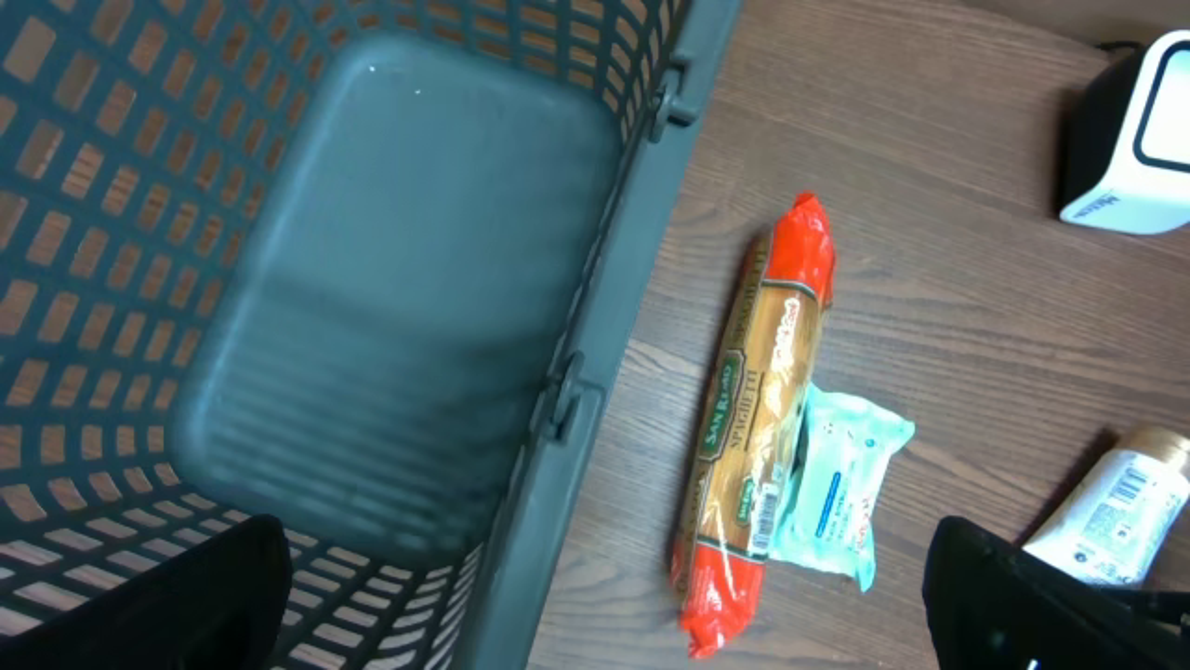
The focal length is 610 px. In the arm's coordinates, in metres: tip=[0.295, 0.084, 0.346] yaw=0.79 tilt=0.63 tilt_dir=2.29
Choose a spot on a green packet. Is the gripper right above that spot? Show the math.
Green packet: at (852, 434)
Where the gripper would land: (571, 466)
Offset right in the picture ≈ 0.197 m
Offset up in the picture ≈ 0.023 m
Picture right, in the arm's axes = (cos(yaw), sin(yaw)) = (cos(0.79), sin(0.79)) = (0.704, 0.710)
Picture up, in the arm's axes = (-sin(yaw), cos(yaw)) = (-0.710, 0.704)
Move = offset right * picture right + offset up * picture up = 0.197 * (0.704, 0.710) + 0.023 * (-0.710, 0.704) = (0.122, 0.156) m
Goal = tip + move = (0.295, 0.084) + (0.122, 0.156) = (0.417, 0.240) m
Length of the move = sqrt(0.122^2 + 0.156^2) = 0.198 m
Lined up (within 0.02 m)? 0.198 >= 0.02, so no
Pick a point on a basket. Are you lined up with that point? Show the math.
Basket: at (341, 192)
Where the gripper would land: (571, 466)
Offset right in the picture ≈ -0.172 m
Offset up in the picture ≈ 0.195 m
Picture right, in the arm's axes = (cos(yaw), sin(yaw)) = (cos(0.79), sin(0.79)) = (0.704, 0.710)
Picture up, in the arm's axes = (-sin(yaw), cos(yaw)) = (-0.710, 0.704)
Move = offset right * picture right + offset up * picture up = -0.172 * (0.704, 0.710) + 0.195 * (-0.710, 0.704) = (-0.260, 0.015) m
Goal = tip + move = (0.295, 0.084) + (-0.260, 0.015) = (0.035, 0.099) m
Length of the move = sqrt((-0.260)^2 + 0.015^2) = 0.260 m
Lined up (within 0.02 m)? 0.260 >= 0.02, so no
